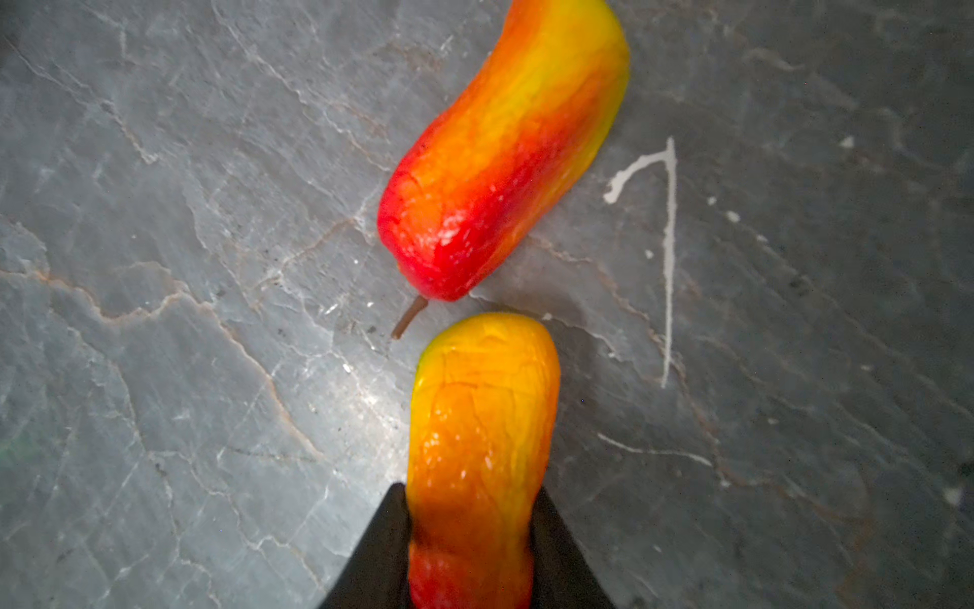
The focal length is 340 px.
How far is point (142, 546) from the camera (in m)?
0.134
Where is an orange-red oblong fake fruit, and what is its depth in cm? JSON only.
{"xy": [505, 150], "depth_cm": 7.5}
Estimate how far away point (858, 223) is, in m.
0.094
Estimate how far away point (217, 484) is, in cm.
12.8
